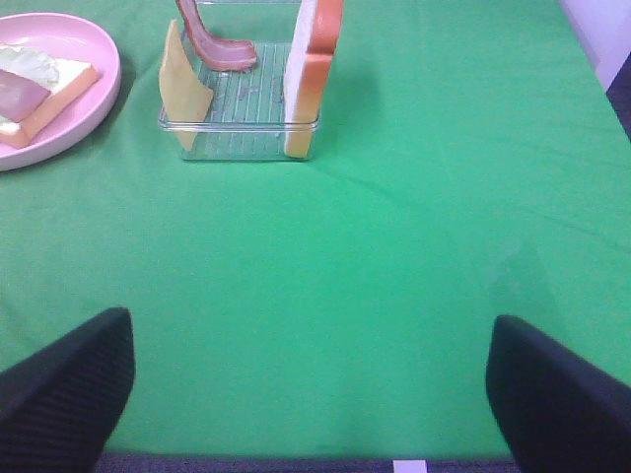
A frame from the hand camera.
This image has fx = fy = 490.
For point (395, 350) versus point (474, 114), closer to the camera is point (395, 350).
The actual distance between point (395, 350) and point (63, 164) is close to 32.0 cm.
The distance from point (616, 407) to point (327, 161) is 36.4 cm.
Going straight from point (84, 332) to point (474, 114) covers 43.3 cm.
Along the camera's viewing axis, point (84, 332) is 10.0 cm out.
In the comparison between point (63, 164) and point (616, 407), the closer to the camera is point (616, 407).
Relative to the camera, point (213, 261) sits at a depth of 37.6 cm.
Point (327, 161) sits 43.3 cm from the camera.
